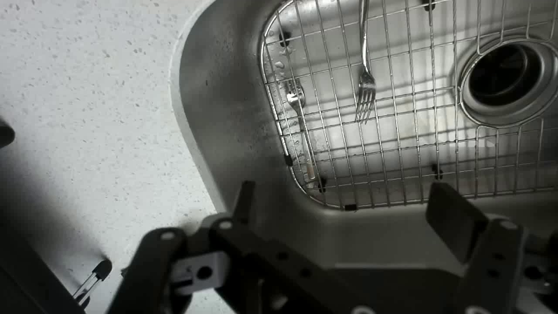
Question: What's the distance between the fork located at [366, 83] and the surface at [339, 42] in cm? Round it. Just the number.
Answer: 7

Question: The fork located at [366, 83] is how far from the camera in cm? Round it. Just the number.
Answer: 46

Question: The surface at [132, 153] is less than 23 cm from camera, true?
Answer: No

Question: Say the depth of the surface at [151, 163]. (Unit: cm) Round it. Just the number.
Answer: 32

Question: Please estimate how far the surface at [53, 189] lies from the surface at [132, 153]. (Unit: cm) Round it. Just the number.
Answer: 13

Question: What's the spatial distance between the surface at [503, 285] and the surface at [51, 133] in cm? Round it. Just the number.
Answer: 38

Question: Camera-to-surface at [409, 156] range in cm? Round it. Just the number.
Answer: 51

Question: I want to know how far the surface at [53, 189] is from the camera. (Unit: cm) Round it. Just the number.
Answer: 36

